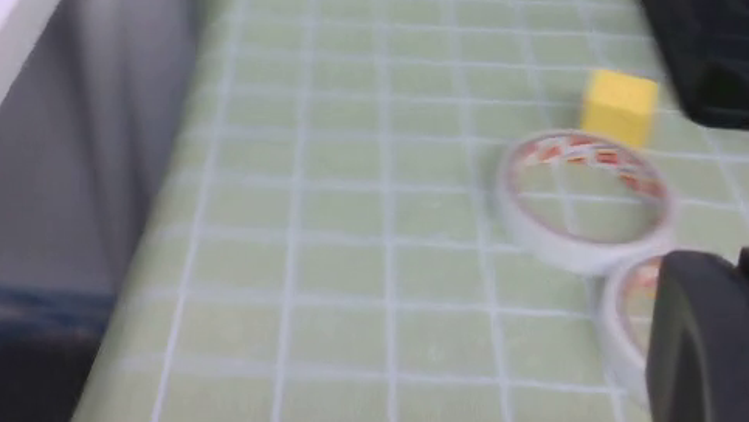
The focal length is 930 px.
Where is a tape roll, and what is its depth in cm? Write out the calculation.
Location: (571, 252)
Endpoints: (496, 198), (675, 207)
Apparent size = sqrt((675 - 496)**2 + (207 - 198)**2) = 179 px
True size ~ 9.3 cm
Distance from the camera = focal length * true size / apparent size = 930 * 9.3 / 179 = 48.3 cm
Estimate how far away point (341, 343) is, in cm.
42.3
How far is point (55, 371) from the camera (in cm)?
123.7
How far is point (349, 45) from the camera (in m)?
0.620
